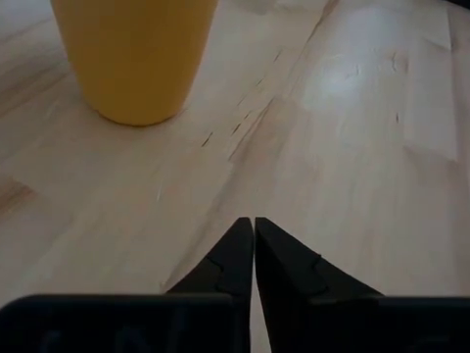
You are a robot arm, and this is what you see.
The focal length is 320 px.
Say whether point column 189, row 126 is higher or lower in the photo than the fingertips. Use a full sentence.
In the photo, point column 189, row 126 appears higher than the fingertips.
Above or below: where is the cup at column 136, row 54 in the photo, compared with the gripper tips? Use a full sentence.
In the photo, the cup at column 136, row 54 is above the gripper tips.
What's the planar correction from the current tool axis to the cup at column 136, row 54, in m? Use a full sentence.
It's 0.049 meters left and 0.059 meters up in the gripper's frame.
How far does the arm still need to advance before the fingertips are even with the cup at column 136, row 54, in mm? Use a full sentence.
The approach-axis offset between the TCP and the cup at column 136, row 54 is 49 millimeters.
